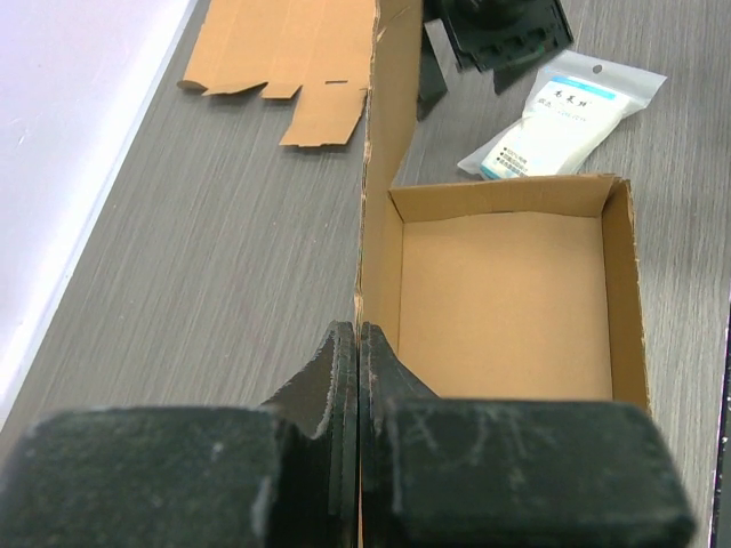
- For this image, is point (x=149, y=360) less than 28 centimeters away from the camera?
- nope
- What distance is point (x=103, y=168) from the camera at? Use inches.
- The depth is 24 inches.
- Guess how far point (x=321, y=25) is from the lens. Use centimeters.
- Point (x=321, y=25) sits about 59 centimeters away.
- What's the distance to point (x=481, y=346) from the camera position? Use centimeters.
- Roughly 39 centimeters.
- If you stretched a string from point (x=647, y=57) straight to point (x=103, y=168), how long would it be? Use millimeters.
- Estimated: 673 millimeters.
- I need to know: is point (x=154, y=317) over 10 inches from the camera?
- yep
